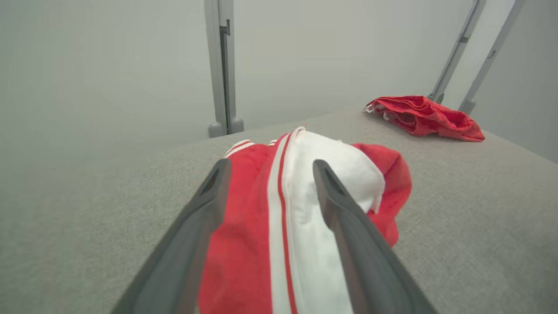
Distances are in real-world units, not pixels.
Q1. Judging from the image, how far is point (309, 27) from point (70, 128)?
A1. Roughly 62.3 centimetres.

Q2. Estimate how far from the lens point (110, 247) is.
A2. Depth: 16.9 centimetres.

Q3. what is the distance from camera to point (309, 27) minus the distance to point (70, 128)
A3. 11.4 centimetres.

